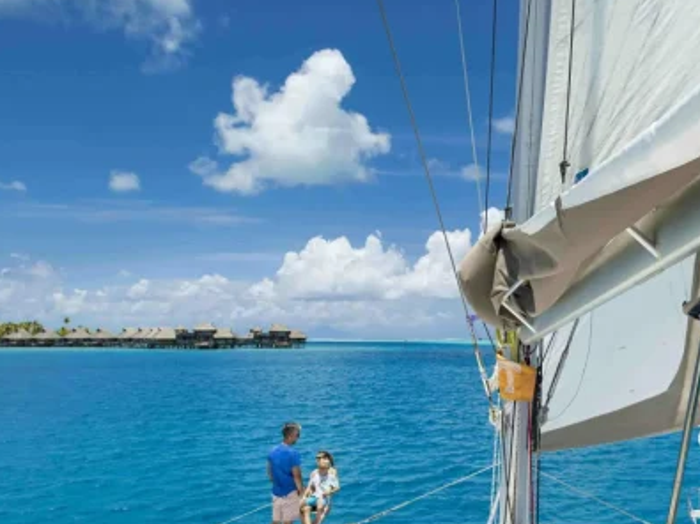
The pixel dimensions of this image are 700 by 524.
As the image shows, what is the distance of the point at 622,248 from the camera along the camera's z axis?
2087 mm

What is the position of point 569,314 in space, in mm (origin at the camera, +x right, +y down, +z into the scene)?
(812, 185, 2540)

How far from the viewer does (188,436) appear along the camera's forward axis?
28599 millimetres

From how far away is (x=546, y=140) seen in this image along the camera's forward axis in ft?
9.06

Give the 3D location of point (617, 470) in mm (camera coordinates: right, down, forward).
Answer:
(6664, 5197, 16439)

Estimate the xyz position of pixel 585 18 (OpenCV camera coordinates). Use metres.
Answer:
(0.85, -0.86, 2.55)

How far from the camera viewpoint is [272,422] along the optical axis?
31.4 metres

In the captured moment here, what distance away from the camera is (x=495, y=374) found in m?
4.02

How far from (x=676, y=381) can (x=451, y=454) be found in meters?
17.2

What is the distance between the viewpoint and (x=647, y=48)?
75.6 inches

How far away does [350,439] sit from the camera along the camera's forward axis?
2444 cm

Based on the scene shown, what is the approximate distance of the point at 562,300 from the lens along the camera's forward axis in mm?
2600

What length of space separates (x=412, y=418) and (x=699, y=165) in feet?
97.8

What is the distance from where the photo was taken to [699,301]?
281 cm
